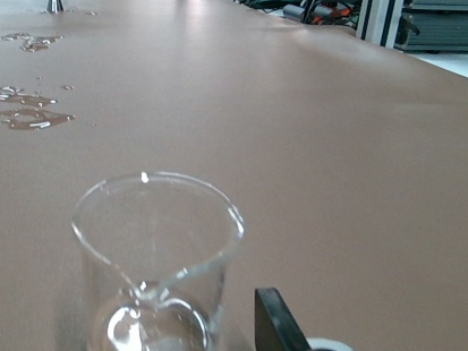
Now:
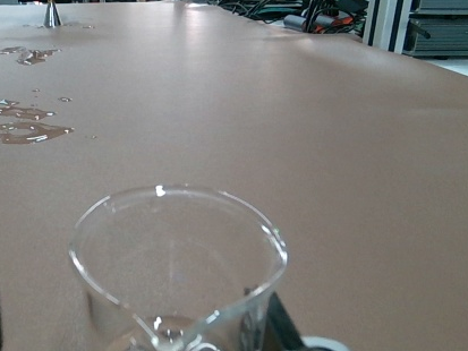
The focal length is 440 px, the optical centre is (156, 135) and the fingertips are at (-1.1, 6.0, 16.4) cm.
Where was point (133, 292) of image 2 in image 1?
[124, 263]
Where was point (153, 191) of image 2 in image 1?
[140, 178]
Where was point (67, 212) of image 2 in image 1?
[68, 193]
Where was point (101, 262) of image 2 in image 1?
[97, 236]
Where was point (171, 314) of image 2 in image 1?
[154, 280]
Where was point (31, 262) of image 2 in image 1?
[36, 236]
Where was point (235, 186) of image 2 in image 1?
[221, 173]
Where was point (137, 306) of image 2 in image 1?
[127, 272]
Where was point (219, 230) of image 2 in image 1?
[194, 211]
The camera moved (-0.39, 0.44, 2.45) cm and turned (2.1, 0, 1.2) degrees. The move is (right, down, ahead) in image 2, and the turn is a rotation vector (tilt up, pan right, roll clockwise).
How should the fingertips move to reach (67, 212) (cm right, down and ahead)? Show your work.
Same point in image 1: (68, 193)
Lens distortion: small
Without the rotation = (68, 193) rotated by (-2.1, 0, -1.2) degrees = (69, 211)
Disparity in x = 69 − 67 = 2 px, too small to triangulate
Depth by eye ≈ 23.3 cm
Right of the camera = (x − centre x) × depth / focal length = (67 − 156) × 23.3 / 440 = -4.7 cm
Down from the camera = (y − centre y) × depth / focal length = (212 − 135) × 23.3 / 440 = 4.1 cm
Offset = (right, down, depth) − fingertips = (-4.7, 4.1, 23.3) − (-1.1, 6.0, 16.4) = (-3.6, -1.9, 6.9) cm
Is that point where the fingertips would close? no
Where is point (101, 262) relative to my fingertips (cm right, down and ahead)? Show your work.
Same point in image 1: (97, 236)
Lens distortion: small
Without the rotation = (97, 236) rotated by (-2.1, 0, -1.2) degrees = (99, 254)
Disparity in y = 254 − 262 = -8 px, too small to triangulate
Depth by eye ≈ 19.3 cm
Right of the camera = (x − centre x) × depth / focal length = (101 − 156) × 19.3 / 440 = -2.4 cm
Down from the camera = (y − centre y) × depth / focal length = (262 − 135) × 19.3 / 440 = 5.6 cm
Offset = (right, down, depth) − fingertips = (-2.4, 5.6, 19.3) − (-1.1, 6.0, 16.4) = (-1.3, -0.4, 2.9) cm
Is that point where the fingertips would close? no
